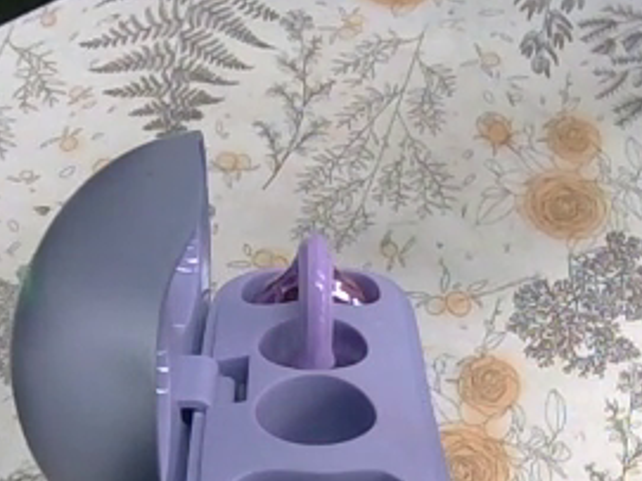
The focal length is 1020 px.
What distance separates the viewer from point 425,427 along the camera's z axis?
10.9cm

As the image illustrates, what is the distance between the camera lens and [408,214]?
1.606 feet

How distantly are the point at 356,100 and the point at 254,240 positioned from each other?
10.0cm

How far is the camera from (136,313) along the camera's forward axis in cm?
10.2

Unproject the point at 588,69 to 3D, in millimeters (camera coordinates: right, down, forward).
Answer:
(139, -87, 543)

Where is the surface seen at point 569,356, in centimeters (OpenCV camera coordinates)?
(10.9, 5.2, 44.4)

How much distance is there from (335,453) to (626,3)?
51.8cm

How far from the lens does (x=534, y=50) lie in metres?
0.55

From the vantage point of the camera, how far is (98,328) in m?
0.10

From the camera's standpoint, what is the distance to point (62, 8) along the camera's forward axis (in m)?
0.57

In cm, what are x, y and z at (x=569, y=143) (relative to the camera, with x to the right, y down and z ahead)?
(12.3, -4.7, 51.5)

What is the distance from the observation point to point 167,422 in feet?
0.33

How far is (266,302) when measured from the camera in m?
0.13

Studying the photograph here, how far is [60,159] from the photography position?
0.51 metres
